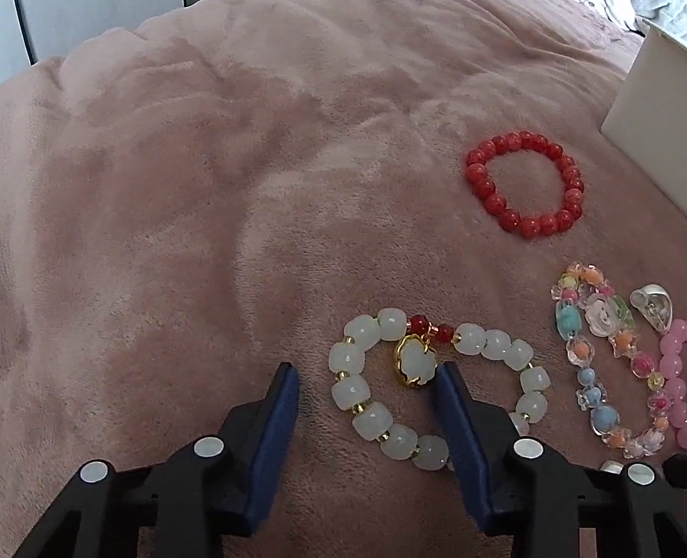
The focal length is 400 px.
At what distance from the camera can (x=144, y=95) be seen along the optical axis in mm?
167

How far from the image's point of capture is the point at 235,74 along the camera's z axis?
0.633 ft

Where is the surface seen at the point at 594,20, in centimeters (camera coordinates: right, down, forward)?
(47.5, -50.0, 51.8)

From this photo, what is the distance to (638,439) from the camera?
10.9 cm

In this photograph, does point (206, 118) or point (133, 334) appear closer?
point (133, 334)

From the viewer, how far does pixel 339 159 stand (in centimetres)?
16.6

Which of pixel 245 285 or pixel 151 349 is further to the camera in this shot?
pixel 245 285

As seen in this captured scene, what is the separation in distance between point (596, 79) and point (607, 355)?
0.303 meters

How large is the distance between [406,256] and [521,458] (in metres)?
0.081

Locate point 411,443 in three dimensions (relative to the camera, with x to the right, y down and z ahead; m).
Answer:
(0.018, 0.045, 0.101)

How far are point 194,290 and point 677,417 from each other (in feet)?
0.648

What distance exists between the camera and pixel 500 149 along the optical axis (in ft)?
0.609

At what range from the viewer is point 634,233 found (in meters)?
0.167

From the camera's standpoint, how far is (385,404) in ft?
0.351

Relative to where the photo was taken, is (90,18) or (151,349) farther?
(90,18)

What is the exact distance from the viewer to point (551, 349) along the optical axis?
0.129 meters

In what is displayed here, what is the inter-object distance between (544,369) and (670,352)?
0.078m
